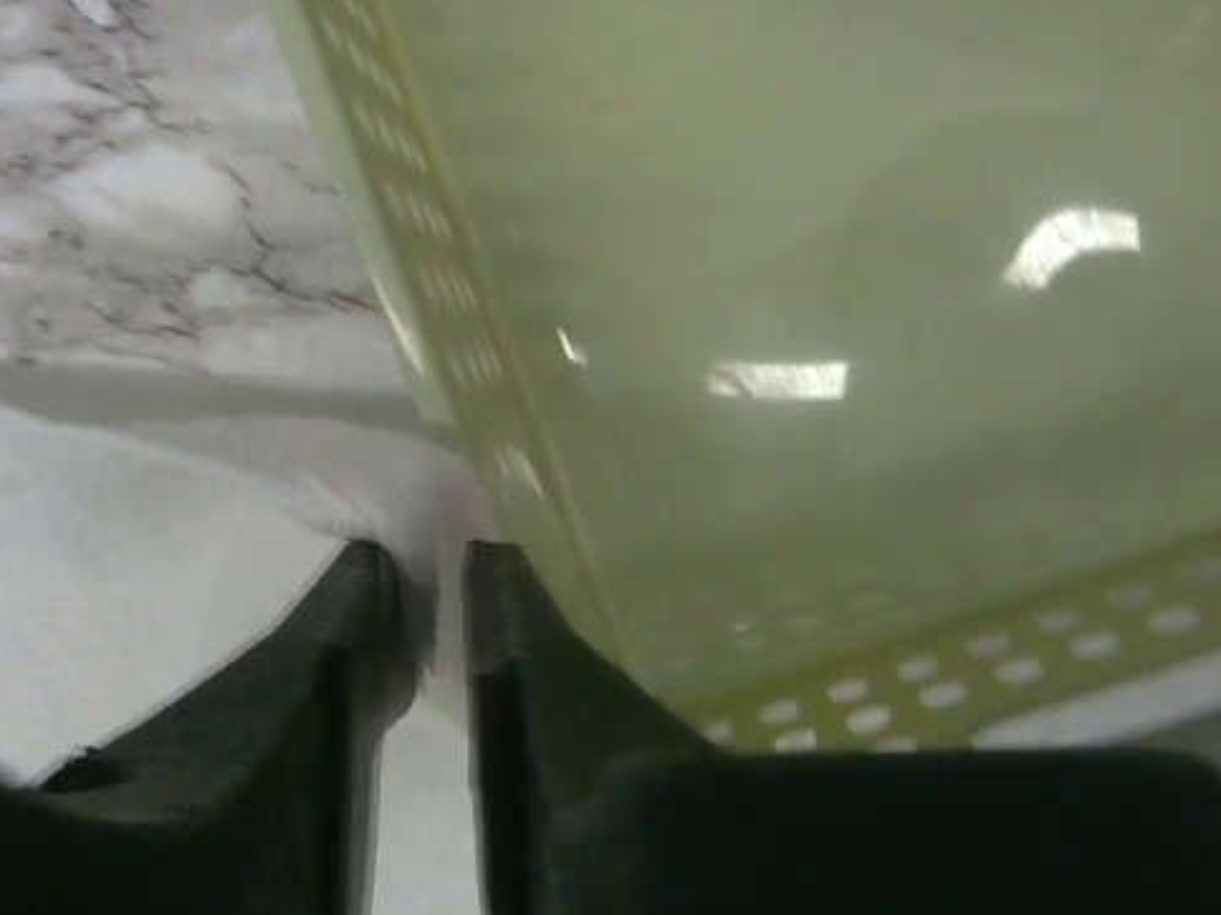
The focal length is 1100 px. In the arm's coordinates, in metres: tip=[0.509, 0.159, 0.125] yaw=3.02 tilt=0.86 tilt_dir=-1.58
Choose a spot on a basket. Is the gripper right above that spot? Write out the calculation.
Basket: pixel (939, 155)
Going straight down, the gripper lands at: (504, 494)
Gap right in the image: about 0.095 m
Gap up in the image: about 0.074 m
Image right, in the arm's axes = (cos(yaw), sin(yaw)) = (cos(3.02), sin(3.02)) = (-0.993, 0.121)
Image up, in the arm's axes = (-sin(yaw), cos(yaw)) = (-0.121, -0.993)
Move = gap right * image right + gap up * image up = 0.095 * (-0.993, 0.121) + 0.074 * (-0.121, -0.993) = (-0.103, -0.062) m
Goal = tip + move = (0.509, 0.159) + (-0.103, -0.062) = (0.406, 0.097) m
Distance to move = sqrt((-0.103)^2 + (-0.062)^2) = 0.120 m
Lined up (within 0.02 m)? 0.120 >= 0.02, so no
